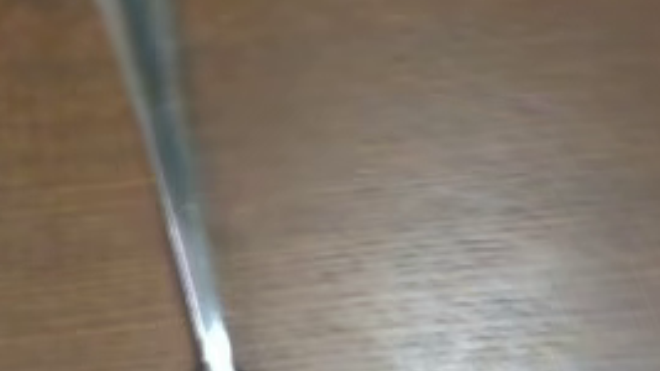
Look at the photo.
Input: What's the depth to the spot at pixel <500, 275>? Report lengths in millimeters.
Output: 199 mm
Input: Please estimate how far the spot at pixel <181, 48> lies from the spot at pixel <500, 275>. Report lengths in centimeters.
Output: 9.4 cm
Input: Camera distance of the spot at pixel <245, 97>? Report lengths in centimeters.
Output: 16.8 cm
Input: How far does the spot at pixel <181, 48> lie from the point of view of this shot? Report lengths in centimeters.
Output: 16.1 cm
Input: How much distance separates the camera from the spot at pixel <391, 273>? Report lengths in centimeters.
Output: 19.2 cm
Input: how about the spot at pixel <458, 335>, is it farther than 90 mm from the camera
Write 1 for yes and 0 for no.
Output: 1
